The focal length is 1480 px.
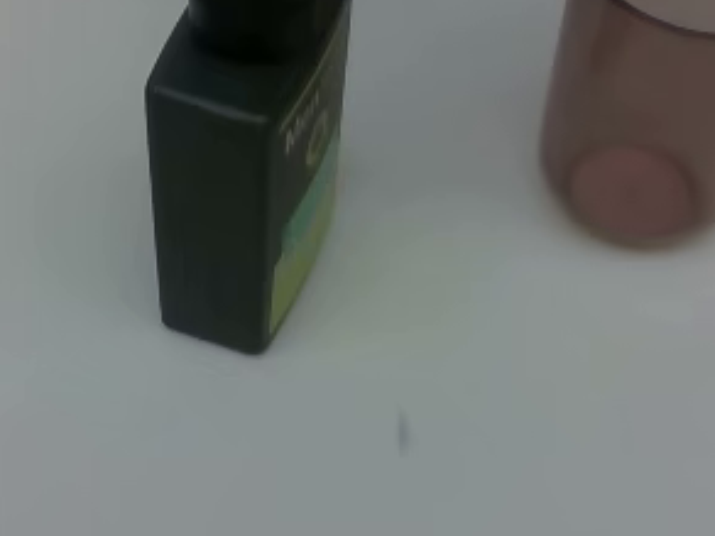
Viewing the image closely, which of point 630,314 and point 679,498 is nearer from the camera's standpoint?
point 679,498

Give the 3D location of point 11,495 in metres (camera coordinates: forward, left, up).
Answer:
(0.390, 0.092, -0.060)

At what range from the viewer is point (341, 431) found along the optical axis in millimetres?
410

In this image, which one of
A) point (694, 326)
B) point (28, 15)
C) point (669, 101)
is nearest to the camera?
point (669, 101)

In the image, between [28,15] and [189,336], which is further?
[28,15]

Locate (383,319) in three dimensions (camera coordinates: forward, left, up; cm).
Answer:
(43.5, -0.8, -1.5)

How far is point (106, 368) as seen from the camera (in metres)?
0.417

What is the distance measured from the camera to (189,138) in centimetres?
35.0

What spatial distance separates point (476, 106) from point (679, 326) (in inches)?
4.05

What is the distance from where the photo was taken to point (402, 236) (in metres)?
0.454

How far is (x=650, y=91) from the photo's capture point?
1.305ft

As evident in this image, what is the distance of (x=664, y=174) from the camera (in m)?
0.424

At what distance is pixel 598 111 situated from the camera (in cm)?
41.6

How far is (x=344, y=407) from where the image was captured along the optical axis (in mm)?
414

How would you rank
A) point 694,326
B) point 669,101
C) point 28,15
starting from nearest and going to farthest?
point 669,101
point 694,326
point 28,15

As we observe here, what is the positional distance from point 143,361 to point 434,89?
14.3 centimetres

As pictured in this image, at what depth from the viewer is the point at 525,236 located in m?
0.457

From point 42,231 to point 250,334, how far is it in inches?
3.12

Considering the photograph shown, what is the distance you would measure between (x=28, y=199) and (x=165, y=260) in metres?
0.079

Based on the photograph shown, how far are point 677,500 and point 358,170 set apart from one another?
5.62 inches

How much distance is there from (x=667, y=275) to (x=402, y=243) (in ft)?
0.261

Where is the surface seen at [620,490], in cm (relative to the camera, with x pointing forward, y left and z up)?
(40.4, -7.1, -6.0)

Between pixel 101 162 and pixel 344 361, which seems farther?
pixel 101 162
